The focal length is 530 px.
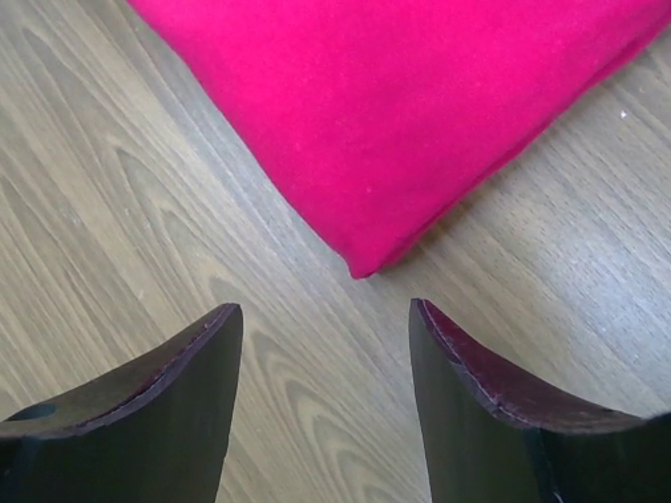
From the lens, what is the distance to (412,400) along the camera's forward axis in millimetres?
238

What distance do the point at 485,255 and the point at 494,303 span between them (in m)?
0.02

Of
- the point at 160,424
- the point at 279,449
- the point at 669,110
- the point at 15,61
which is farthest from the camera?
the point at 15,61

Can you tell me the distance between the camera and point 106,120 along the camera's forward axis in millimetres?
287

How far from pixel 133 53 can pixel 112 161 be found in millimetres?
59

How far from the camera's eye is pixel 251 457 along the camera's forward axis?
0.27 meters

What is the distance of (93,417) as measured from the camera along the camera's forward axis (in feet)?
0.23

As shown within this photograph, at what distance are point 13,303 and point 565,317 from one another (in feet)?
1.00

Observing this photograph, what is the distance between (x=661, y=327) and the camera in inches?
8.04

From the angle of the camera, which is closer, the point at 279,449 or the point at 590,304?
the point at 590,304

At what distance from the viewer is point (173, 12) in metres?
0.23

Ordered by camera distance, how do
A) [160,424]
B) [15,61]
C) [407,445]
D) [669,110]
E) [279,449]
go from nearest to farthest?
[160,424]
[669,110]
[407,445]
[279,449]
[15,61]

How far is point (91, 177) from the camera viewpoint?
0.960 feet

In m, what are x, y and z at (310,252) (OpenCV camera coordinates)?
(-0.012, 0.001, 0.252)

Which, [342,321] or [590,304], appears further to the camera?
[342,321]

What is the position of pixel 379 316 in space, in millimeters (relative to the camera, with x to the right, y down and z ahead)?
(20, 30, 242)

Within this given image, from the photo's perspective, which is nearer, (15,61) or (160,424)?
(160,424)

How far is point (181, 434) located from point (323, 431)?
0.17m

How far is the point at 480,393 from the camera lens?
0.267 feet

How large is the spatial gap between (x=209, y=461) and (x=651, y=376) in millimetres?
179

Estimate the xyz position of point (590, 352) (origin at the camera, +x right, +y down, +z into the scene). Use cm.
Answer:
(10.5, 4.1, 21.3)

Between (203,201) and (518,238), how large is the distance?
154 mm

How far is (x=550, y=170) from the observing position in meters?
0.21
